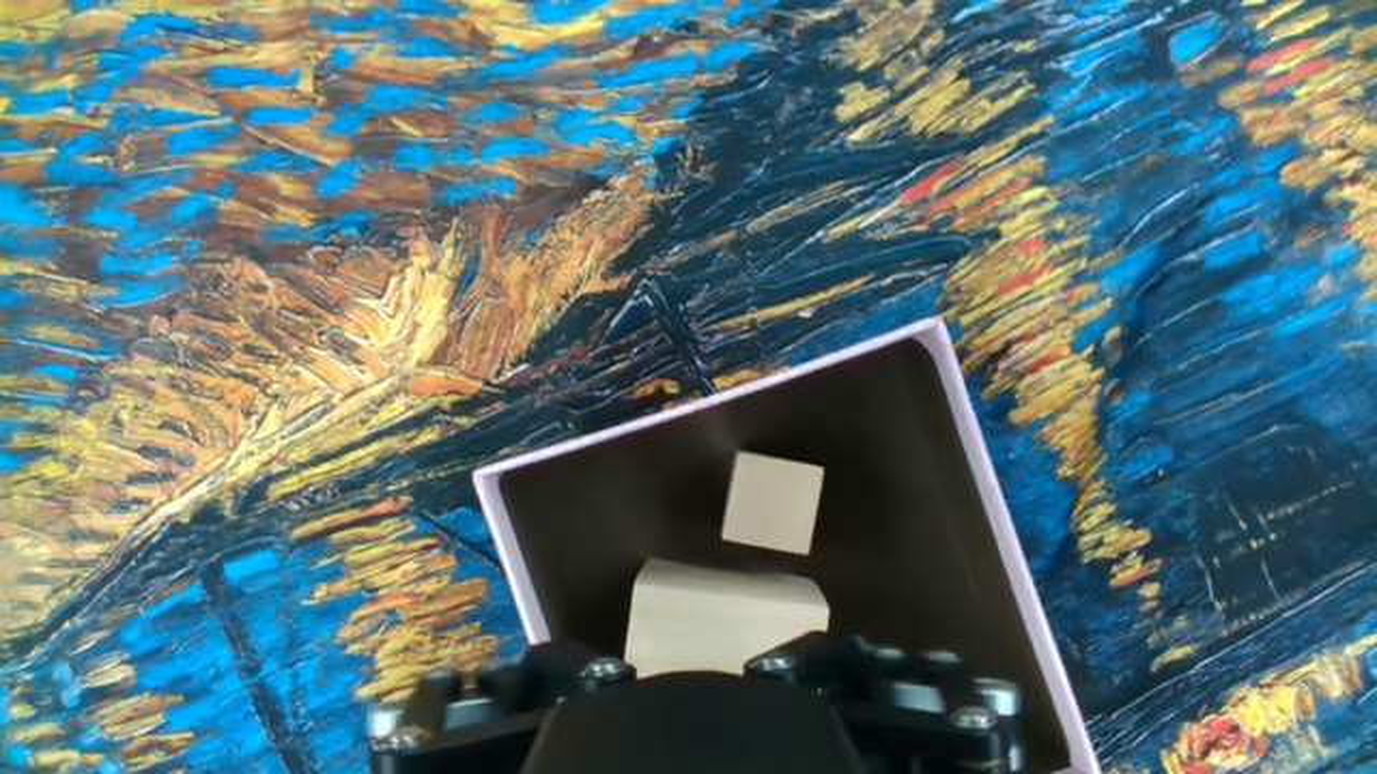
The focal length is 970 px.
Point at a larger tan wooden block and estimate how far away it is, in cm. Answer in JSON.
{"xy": [715, 615], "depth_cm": 30.0}
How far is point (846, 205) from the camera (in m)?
0.361
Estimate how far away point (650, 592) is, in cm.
30.1
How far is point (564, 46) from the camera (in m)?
0.361
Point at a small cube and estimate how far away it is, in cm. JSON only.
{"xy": [777, 484], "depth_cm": 32.8}
